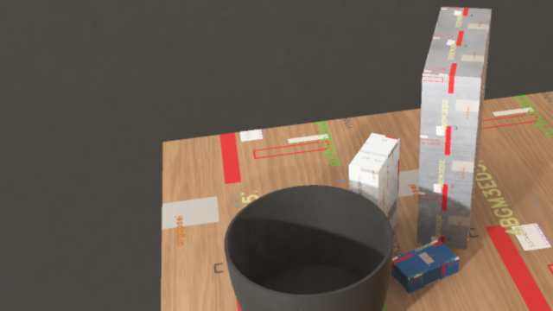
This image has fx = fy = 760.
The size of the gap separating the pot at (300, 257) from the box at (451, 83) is 0.086m.
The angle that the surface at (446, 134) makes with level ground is 90 deg.
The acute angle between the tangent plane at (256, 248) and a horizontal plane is 82 deg.
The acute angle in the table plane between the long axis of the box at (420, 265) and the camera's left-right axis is 26 deg.
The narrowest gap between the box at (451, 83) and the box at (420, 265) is 0.013m.
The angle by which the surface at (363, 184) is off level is 90 deg.
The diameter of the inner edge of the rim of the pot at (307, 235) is 0.182m.
